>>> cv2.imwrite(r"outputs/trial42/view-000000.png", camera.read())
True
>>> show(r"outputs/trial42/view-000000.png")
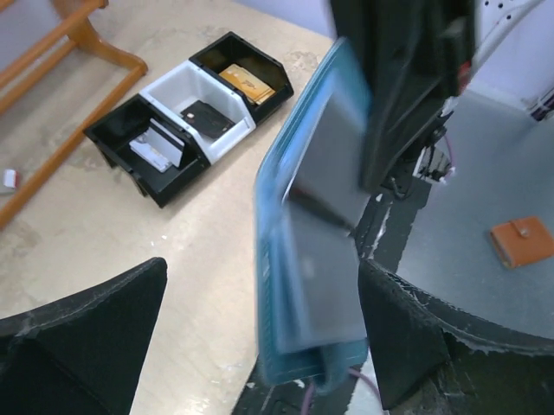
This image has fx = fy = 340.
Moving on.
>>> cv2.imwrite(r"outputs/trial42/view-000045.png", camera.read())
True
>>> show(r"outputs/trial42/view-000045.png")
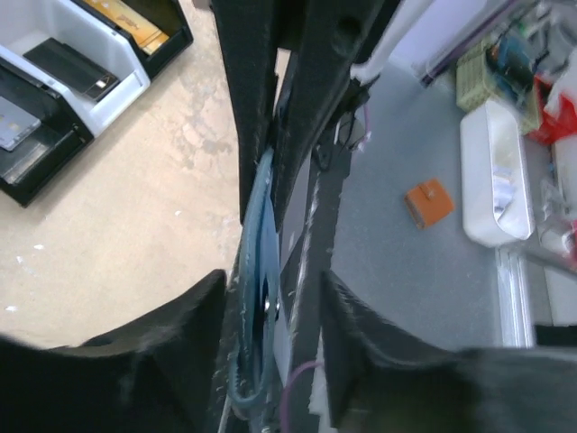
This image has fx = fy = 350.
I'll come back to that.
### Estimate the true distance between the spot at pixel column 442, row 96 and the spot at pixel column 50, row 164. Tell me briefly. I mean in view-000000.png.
Around 64.6 cm, point to point.

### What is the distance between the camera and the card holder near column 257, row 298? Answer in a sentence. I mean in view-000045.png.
It's roughly 11.2 cm from the lens.

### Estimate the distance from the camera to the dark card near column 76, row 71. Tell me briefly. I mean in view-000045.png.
About 48.4 cm from the camera.

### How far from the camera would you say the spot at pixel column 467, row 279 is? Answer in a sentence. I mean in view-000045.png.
I'd say 68.2 cm.

